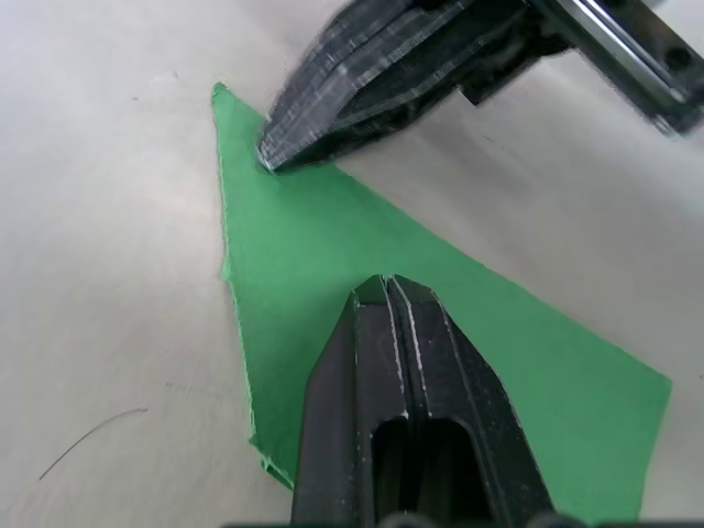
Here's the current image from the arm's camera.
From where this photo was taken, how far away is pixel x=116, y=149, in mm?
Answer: ~102 millimetres.
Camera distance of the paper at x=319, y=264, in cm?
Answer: ~9.8 centimetres.
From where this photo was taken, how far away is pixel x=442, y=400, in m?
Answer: ~0.061 metres.
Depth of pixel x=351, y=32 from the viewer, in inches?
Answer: ~3.8 inches.
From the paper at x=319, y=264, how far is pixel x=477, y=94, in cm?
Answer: ~7.4 centimetres.
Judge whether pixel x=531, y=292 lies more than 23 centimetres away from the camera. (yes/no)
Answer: No.
